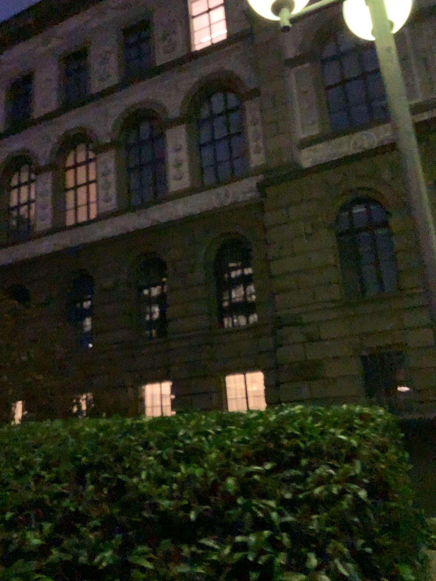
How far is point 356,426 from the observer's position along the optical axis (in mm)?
2180

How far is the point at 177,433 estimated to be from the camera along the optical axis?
7.50ft

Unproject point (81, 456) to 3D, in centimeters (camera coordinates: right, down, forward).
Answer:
(-61, 77, 218)

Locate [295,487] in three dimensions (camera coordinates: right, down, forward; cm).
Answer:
(27, 71, 170)

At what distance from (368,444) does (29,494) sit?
1.37 meters

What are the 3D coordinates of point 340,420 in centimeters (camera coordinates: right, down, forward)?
(58, 64, 229)

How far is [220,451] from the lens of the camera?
2.01 meters

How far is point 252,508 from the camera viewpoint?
1558 millimetres

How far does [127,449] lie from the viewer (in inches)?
85.4

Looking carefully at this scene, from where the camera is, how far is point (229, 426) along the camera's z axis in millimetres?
2273

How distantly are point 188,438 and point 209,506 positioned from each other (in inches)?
19.5

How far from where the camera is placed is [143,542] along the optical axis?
1648 mm

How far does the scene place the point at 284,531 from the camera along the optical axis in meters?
1.54

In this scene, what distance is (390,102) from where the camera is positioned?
284cm

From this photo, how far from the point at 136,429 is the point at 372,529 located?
125 centimetres
